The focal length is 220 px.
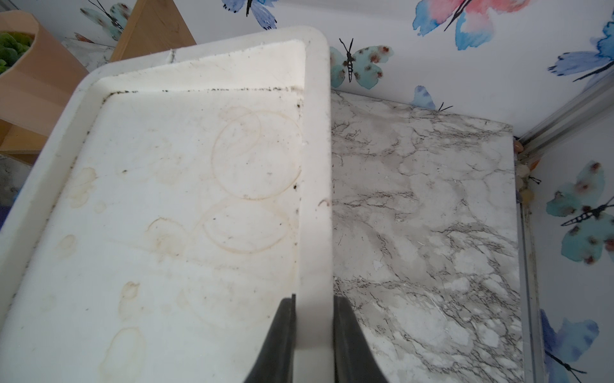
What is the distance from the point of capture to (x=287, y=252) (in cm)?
11.7

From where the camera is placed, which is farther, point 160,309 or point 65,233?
point 65,233

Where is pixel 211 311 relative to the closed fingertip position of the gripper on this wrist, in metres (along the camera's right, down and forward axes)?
(-0.056, 0.009, 0.019)

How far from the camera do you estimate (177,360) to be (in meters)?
0.108

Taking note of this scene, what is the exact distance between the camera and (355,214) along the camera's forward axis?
0.372m

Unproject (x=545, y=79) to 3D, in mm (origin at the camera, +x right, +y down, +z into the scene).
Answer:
(370, -160, 333)

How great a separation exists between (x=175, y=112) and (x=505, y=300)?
46.8 centimetres

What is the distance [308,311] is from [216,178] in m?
0.096

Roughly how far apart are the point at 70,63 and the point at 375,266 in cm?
49.0

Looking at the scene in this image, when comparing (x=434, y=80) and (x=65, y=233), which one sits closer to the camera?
(x=65, y=233)

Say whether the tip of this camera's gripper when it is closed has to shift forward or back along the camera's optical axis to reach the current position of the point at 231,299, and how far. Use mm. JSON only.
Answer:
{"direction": "forward", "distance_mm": 20}

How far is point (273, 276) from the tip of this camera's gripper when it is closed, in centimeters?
3.2

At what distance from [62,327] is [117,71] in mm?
165

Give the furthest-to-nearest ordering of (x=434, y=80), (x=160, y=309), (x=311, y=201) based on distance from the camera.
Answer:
(x=434, y=80)
(x=160, y=309)
(x=311, y=201)

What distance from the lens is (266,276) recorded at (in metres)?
0.115

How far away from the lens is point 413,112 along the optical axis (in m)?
0.436

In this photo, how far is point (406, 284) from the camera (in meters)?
0.331

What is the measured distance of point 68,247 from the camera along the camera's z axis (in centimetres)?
13.9

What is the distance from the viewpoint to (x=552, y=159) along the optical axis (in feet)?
1.265

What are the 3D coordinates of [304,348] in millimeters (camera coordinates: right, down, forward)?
(-1, 54, 79)

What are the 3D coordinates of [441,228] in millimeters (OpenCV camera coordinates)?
(222, 59, 355)

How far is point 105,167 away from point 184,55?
95mm

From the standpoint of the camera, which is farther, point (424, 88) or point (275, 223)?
point (424, 88)

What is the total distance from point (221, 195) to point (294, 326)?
8.4 cm

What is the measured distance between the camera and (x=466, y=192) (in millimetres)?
373

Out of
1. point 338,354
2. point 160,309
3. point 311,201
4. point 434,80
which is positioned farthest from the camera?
point 434,80

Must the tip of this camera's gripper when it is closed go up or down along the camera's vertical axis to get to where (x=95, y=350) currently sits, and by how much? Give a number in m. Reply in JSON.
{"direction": "down", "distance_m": 0.029}
